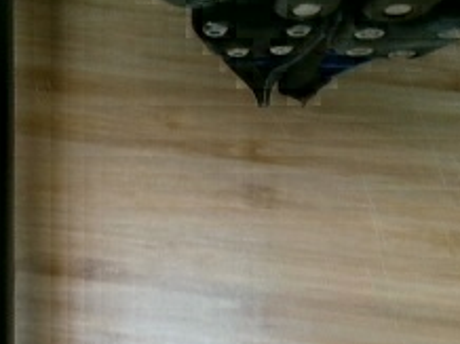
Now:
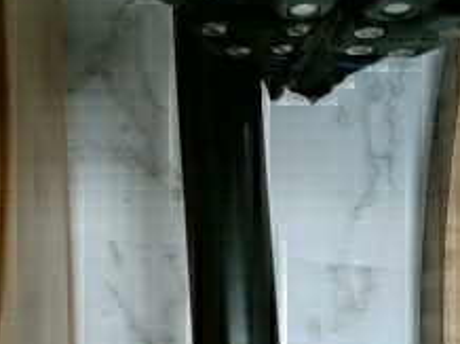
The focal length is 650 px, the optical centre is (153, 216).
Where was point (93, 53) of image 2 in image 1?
out of view
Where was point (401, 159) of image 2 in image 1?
out of view
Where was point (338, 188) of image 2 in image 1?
out of view
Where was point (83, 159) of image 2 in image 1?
out of view
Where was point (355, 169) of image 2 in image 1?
out of view
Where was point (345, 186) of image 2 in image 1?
out of view
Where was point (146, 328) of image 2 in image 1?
out of view
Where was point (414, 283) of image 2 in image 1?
out of view
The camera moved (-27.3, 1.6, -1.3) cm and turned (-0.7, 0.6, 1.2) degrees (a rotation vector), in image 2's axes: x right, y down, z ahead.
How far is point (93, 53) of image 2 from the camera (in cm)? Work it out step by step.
Same point in image 1: out of view, so can't triangulate
Estimated depth ≈ 23.6 cm
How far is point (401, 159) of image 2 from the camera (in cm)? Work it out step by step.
Same point in image 1: out of view, so can't triangulate
Estimated depth ≈ 22.5 cm
